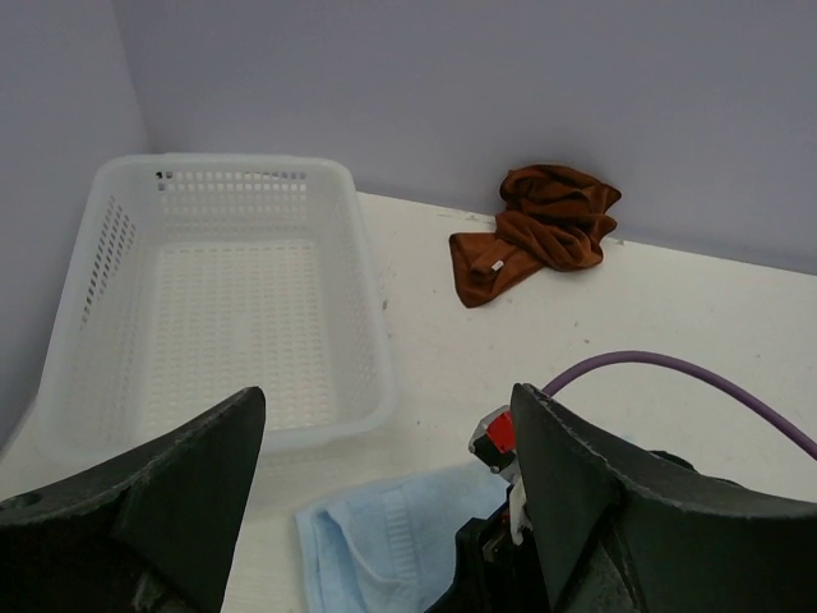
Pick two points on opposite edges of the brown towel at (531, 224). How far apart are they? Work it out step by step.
Real size ≈ 14.0 cm
Opposite edges: (513, 170), (546, 265)
Size in the image = sqrt((546 - 513)^2 + (265 - 170)^2) = 101 px
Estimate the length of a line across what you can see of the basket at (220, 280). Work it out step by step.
Real size ≈ 26.4 cm
Opposite edges: (58, 314), (376, 291)
Size in the image = sqrt((376 - 58)^2 + (314 - 291)^2) = 319 px
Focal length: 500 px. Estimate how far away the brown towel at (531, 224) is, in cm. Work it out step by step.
Distance from the camera = focal length * real size / size in the image = 500 * 14.0 / 101 = 69.3 cm
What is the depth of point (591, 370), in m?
0.592
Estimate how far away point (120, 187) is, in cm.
51.2
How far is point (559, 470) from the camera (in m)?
0.104
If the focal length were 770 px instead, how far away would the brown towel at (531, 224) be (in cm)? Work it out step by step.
Distance from the camera = focal length * real size / size in the image = 770 * 14.0 / 101 = 106.7 cm
